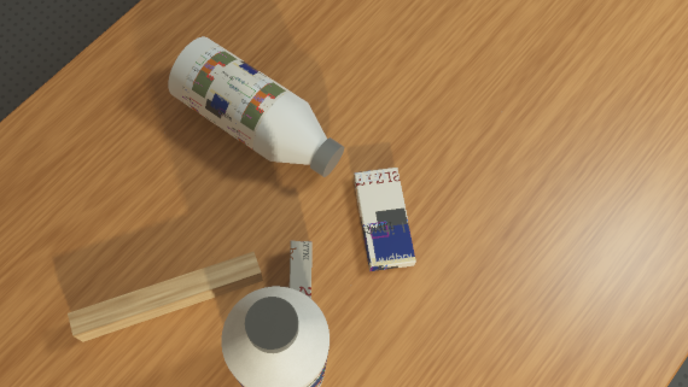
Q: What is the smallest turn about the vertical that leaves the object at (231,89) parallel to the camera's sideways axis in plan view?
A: 35 degrees
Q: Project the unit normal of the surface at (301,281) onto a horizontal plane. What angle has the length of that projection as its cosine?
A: 90 degrees
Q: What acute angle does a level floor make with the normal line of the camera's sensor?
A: 67 degrees
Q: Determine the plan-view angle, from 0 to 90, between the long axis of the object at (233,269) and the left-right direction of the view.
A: 21 degrees
